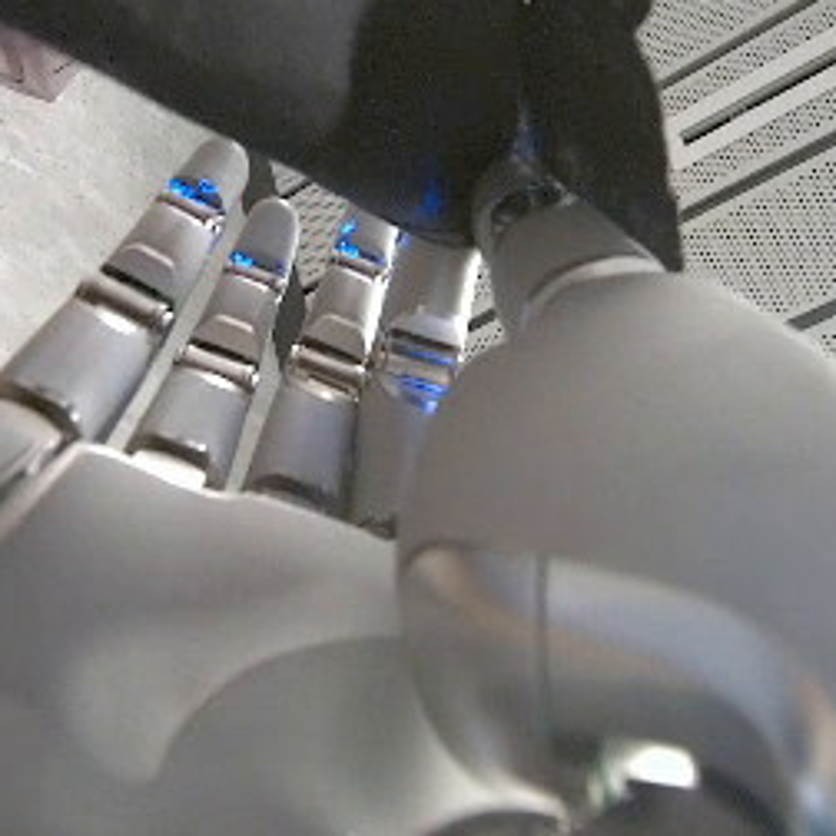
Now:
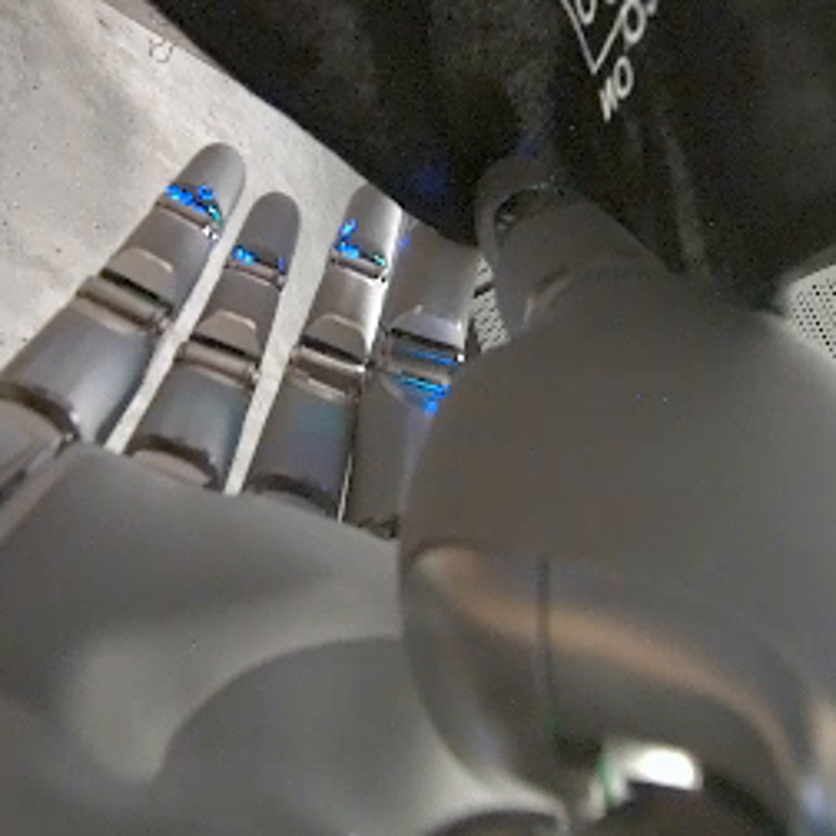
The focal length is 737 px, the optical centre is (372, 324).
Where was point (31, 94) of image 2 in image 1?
out of view
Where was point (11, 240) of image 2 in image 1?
out of view
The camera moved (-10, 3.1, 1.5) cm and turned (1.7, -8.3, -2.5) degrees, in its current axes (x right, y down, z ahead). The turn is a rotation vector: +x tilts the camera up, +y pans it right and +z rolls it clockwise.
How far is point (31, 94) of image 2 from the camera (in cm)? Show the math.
Match in image 1: out of view, so can't triangulate
Depth ≈ 67.6 cm
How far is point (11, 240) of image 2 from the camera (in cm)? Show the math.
Match in image 1: out of view, so can't triangulate
Depth ≈ 59.5 cm
